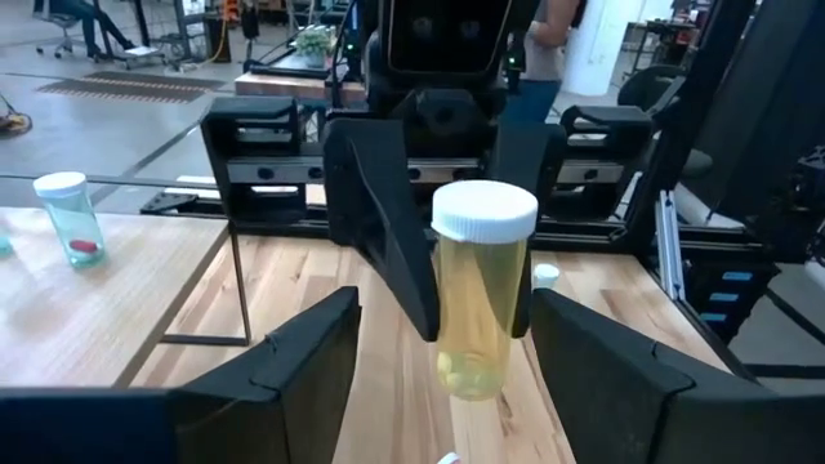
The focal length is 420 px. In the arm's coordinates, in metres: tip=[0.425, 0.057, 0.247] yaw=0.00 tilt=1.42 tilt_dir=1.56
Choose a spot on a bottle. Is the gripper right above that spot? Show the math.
Bottle: at (480, 295)
Spot straight below the gripper: (453, 308)
Offset right in the image ≈ 0.007 m
Offset up in the image ≈ 0.002 m
Image right, in the arm's axes = (cos(yaw), sin(yaw)) = (cos(0.00), sin(0.00)) = (1.000, 0.000)
Image up, in the arm's axes = (-sin(yaw), cos(yaw)) = (0.000, 1.000)
Move = offset right × image right + offset up × image up = 0.007 × (1.000, 0.000) + 0.002 × (0.000, 1.000) = (0.007, 0.002) m
Target = tip + move = (0.425, 0.057) + (0.007, 0.002) = (0.432, 0.059) m
Length of the move = √(0.007² + 0.002²) = 0.007 m
Lined up (within 0.02 m)? 0.007 < 0.02, so yes
